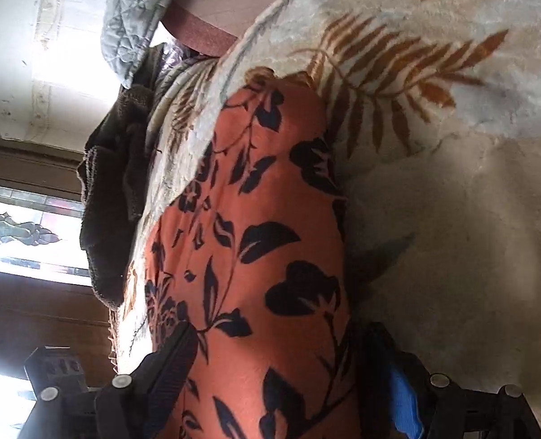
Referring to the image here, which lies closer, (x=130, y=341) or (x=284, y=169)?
(x=284, y=169)

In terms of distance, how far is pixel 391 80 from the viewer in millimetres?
141

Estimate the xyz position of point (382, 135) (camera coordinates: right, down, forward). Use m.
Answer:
(0.062, -0.048, 0.142)

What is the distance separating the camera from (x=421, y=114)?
121mm

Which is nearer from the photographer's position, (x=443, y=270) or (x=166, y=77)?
(x=443, y=270)

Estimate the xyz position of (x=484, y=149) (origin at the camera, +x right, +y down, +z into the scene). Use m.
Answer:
(0.092, -0.034, 0.091)

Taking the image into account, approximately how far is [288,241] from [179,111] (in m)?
0.457

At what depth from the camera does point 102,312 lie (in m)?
0.915

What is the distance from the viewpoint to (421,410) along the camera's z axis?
0.181 ft

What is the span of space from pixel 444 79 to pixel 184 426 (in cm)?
26.4

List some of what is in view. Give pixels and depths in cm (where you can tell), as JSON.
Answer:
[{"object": "window", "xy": [3, 225]}, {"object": "cloth", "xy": [263, 248], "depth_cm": 11.3}, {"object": "dark brown blanket", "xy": [111, 211], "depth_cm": 56.0}]

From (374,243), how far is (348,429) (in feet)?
0.289

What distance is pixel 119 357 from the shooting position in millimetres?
540

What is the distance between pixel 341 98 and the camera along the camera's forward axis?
175mm

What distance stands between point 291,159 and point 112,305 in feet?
2.069

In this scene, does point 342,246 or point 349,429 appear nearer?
point 349,429

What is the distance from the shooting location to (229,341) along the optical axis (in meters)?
0.110

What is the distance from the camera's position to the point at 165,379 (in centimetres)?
7.4
